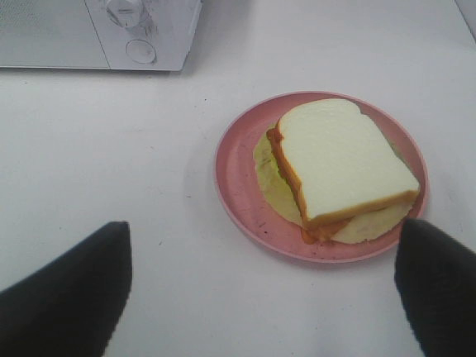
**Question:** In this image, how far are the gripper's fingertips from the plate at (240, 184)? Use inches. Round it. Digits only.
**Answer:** 12

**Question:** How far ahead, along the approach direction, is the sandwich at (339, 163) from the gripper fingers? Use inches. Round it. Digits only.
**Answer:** 10

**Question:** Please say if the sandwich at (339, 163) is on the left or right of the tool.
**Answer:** right

